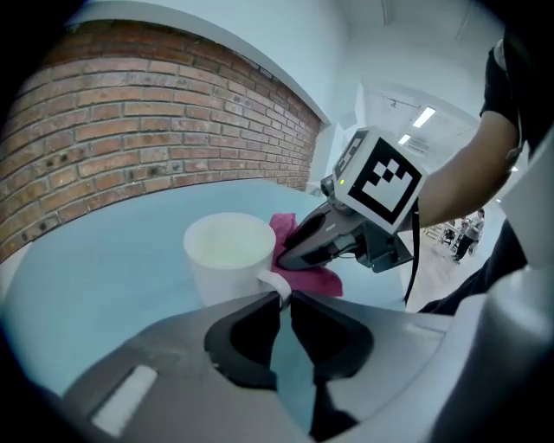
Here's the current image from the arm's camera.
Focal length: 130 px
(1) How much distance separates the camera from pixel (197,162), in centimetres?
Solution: 49.6 centimetres
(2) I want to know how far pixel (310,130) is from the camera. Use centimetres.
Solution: 108.4 centimetres
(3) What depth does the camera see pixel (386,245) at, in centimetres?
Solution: 11.0 centimetres
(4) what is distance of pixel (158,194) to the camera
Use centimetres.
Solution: 38.7 centimetres
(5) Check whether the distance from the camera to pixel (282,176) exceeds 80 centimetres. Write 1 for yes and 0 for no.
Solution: 1
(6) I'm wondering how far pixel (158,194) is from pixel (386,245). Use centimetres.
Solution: 64.5 centimetres
